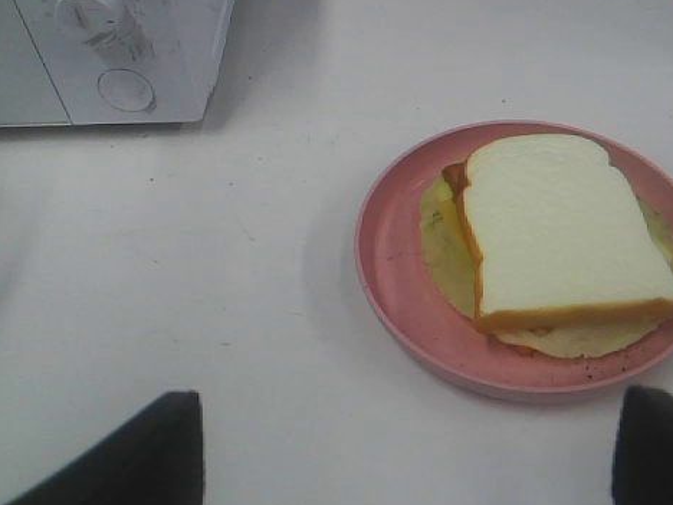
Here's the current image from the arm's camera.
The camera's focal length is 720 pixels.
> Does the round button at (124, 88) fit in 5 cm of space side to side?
Yes
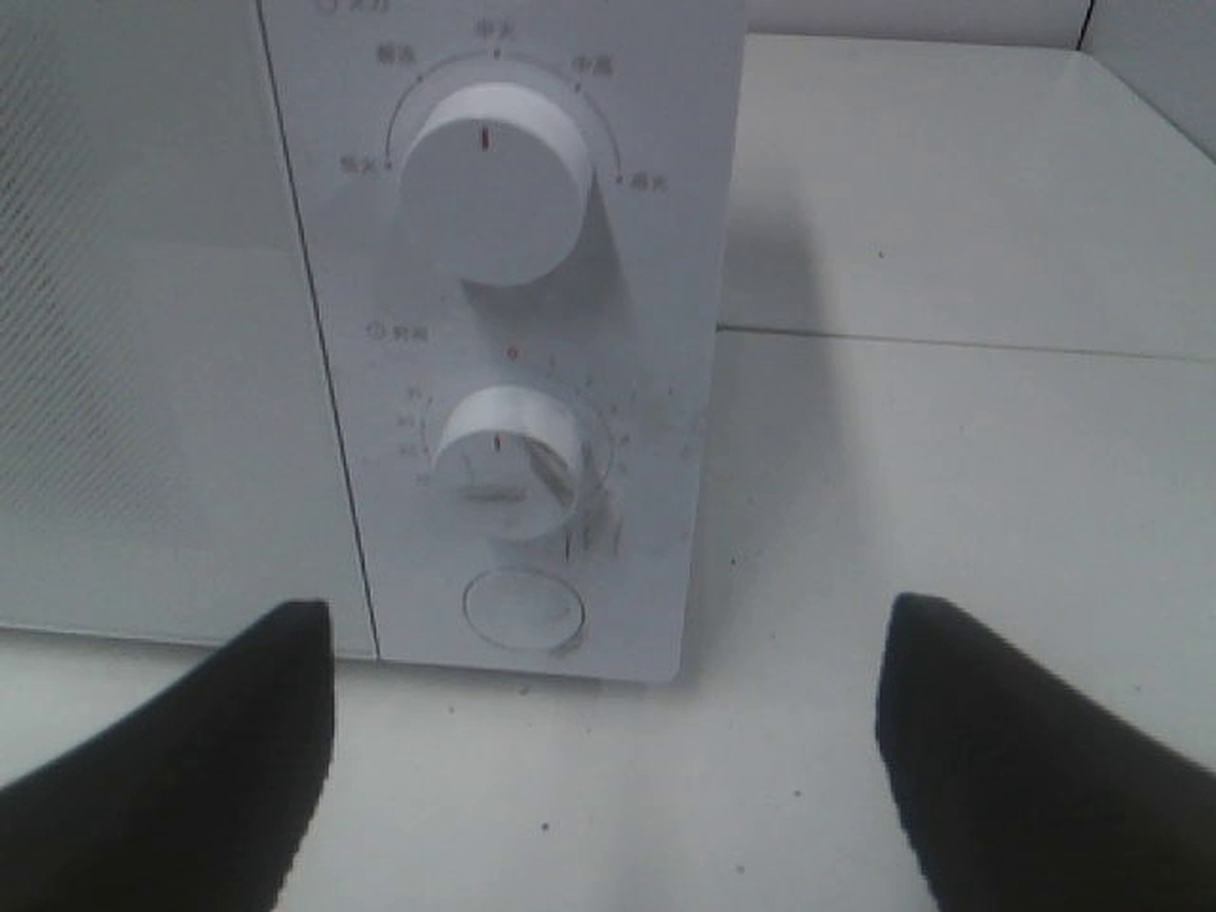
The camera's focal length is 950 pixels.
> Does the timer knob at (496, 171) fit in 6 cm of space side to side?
Yes
